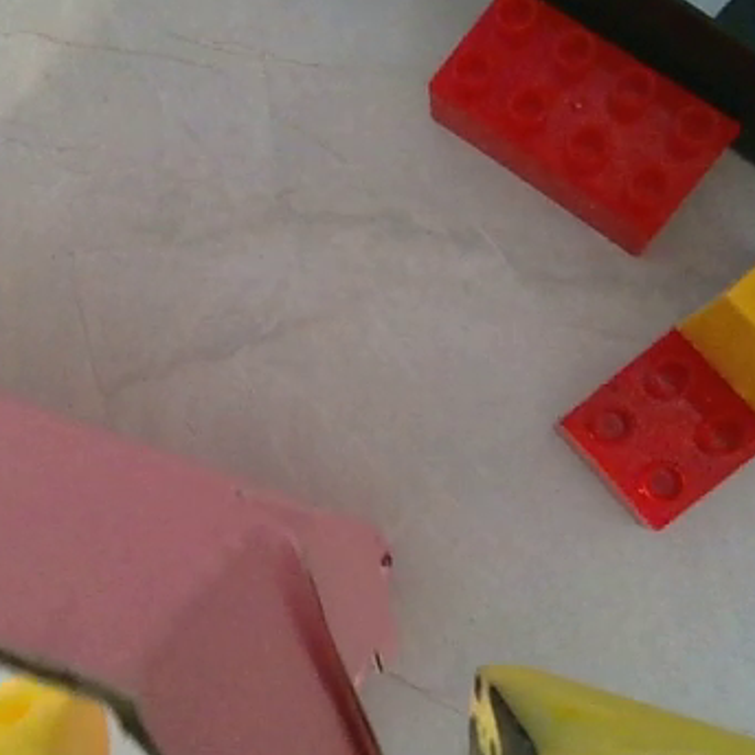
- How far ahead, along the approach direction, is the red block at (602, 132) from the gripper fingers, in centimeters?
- Around 13.1 centimeters
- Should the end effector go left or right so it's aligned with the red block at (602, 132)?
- Right
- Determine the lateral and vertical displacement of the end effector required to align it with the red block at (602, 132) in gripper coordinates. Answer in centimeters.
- 7.2 centimeters right, 3.9 centimeters up
